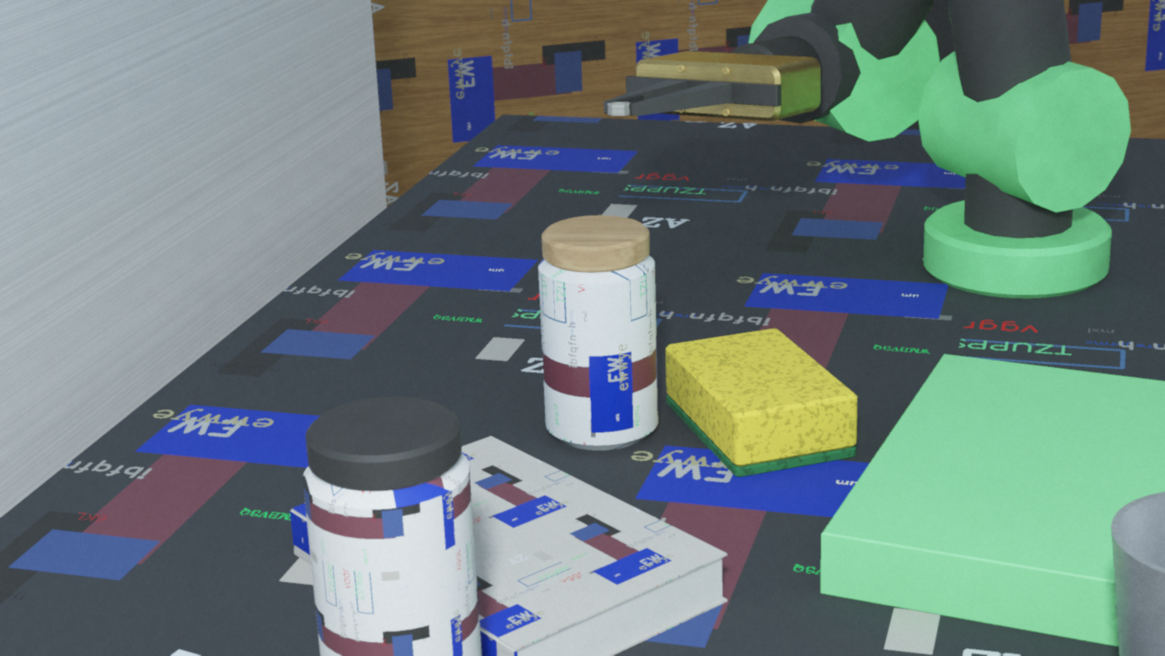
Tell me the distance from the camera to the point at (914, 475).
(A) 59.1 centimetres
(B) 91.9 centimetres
B
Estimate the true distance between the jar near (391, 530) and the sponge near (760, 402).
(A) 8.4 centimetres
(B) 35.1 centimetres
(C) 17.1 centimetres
B
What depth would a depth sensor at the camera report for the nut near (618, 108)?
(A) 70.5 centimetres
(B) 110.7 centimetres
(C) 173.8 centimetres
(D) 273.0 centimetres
B
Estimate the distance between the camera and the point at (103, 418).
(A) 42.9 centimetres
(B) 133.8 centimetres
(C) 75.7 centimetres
B
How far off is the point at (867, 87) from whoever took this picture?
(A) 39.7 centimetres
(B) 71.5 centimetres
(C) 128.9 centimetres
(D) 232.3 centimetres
C
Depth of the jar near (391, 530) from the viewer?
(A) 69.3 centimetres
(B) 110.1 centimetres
A
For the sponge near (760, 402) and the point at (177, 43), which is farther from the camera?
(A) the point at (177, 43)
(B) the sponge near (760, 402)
A
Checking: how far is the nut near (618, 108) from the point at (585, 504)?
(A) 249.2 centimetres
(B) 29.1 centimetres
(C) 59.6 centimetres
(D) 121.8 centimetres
B
